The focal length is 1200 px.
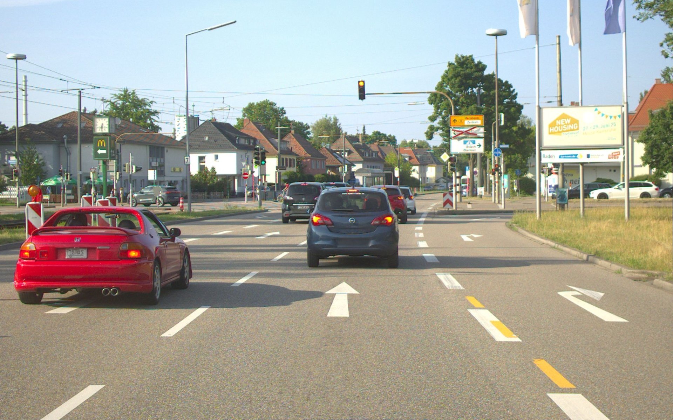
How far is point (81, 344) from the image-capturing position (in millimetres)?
11190

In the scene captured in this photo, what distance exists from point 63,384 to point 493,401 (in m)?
3.19

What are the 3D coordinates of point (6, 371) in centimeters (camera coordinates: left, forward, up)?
(261, 955, -131)

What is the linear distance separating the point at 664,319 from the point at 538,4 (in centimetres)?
3250

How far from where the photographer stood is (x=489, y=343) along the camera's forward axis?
11497 mm

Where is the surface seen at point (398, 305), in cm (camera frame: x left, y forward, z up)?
(-81, 1516, -125)

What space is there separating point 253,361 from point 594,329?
431 centimetres

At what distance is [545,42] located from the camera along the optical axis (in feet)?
147

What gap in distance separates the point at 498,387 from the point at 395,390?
2.74ft

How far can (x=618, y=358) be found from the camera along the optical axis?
1069cm

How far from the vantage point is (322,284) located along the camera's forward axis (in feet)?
58.9

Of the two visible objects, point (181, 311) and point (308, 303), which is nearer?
point (181, 311)

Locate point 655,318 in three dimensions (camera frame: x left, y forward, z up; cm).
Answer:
(-377, 1412, -132)

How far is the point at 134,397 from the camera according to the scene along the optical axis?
335 inches

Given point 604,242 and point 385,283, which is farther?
point 604,242

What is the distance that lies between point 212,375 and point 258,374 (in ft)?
1.19

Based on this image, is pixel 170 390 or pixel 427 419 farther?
pixel 170 390

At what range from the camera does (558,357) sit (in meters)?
10.7

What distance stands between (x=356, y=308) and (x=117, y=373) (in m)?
5.46

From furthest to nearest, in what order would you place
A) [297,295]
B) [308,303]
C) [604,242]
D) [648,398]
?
[604,242] → [297,295] → [308,303] → [648,398]

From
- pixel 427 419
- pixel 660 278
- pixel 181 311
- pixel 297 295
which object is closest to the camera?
pixel 427 419

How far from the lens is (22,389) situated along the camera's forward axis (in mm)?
8622

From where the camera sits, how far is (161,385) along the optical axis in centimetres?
896
